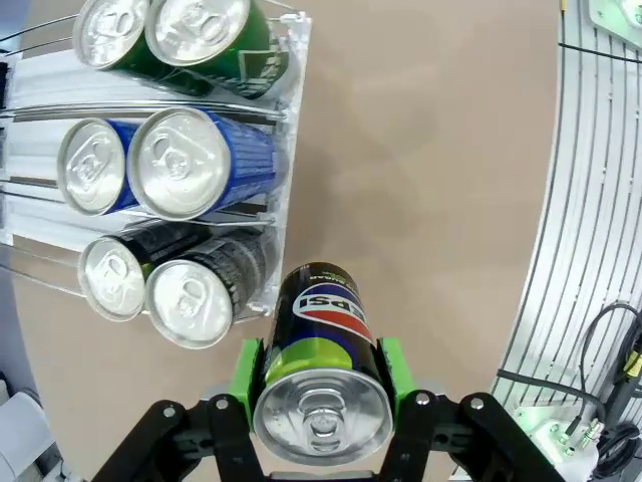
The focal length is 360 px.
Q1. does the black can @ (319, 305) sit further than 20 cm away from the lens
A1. No.

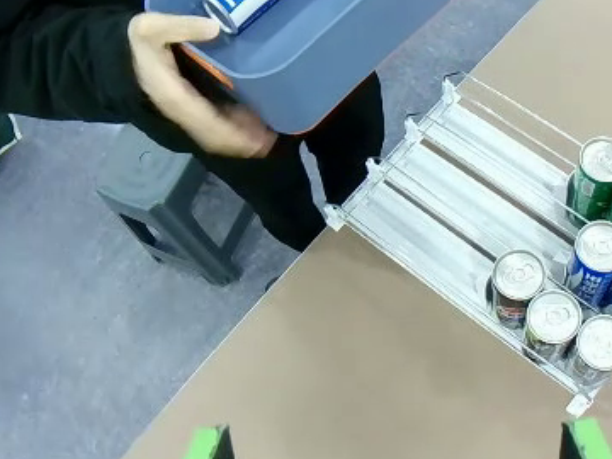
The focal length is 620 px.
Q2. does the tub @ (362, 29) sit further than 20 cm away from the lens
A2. Yes.

